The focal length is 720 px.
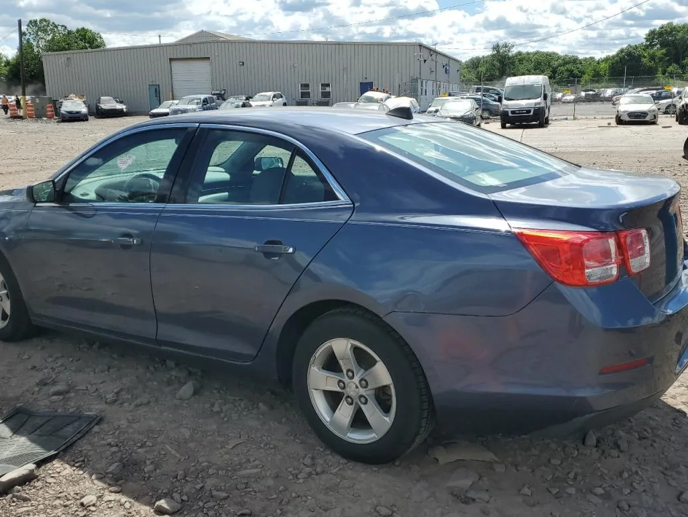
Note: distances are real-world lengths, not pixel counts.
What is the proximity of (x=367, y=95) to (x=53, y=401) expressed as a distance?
96.6 feet

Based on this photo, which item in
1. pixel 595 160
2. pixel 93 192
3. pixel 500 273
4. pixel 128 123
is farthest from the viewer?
pixel 128 123

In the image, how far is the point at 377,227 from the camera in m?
3.04

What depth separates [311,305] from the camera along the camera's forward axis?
322 centimetres

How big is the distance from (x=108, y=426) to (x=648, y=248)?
2740 mm

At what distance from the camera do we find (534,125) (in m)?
33.3

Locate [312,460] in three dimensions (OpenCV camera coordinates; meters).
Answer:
(-0.15, 0.94, 3.33)

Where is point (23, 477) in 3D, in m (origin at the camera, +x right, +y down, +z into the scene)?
(-1.43, 0.98, 3.19)

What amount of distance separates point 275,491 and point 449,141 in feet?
6.26

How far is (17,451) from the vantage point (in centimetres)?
346

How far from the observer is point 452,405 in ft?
9.51

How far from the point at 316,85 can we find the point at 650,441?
5162cm

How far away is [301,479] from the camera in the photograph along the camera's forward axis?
125 inches

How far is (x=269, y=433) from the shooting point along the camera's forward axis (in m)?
3.60

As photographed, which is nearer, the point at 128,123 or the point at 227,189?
the point at 227,189

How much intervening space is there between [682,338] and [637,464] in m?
0.66

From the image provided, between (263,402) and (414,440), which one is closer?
(414,440)

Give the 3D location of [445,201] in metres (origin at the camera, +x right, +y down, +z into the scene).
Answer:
(0.42, -0.24, 2.96)

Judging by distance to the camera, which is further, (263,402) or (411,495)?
(263,402)

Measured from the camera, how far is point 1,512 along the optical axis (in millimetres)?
3002

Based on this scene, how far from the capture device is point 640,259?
9.23 ft

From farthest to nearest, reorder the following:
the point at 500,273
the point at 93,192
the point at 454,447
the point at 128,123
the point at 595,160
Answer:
the point at 128,123
the point at 595,160
the point at 93,192
the point at 454,447
the point at 500,273

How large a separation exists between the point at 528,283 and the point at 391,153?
0.92 m
